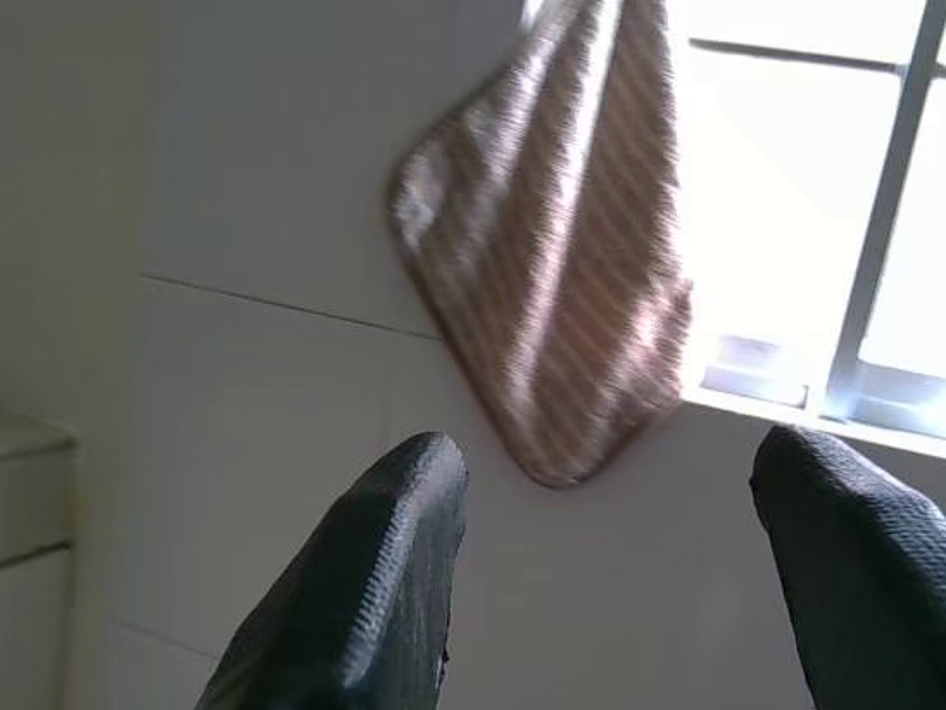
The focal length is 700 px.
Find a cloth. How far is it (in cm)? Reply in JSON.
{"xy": [536, 206], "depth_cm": 39.3}
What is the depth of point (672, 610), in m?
0.393
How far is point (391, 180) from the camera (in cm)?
38.6
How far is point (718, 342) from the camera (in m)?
0.445
